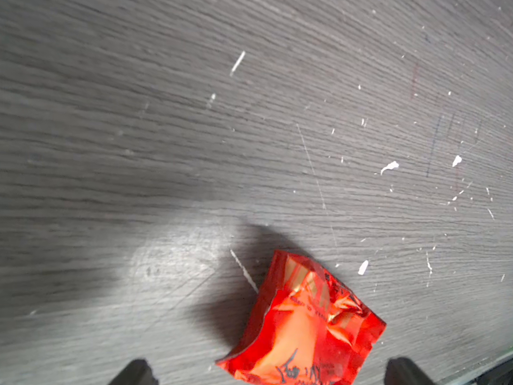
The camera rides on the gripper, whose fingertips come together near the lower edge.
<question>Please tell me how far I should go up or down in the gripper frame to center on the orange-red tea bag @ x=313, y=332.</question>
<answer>Down 2.2 centimeters.</answer>
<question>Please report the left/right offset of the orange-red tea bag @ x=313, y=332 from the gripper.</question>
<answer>Right 2.3 centimeters.</answer>
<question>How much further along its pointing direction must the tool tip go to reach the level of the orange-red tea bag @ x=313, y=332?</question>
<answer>3.7 centimeters.</answer>
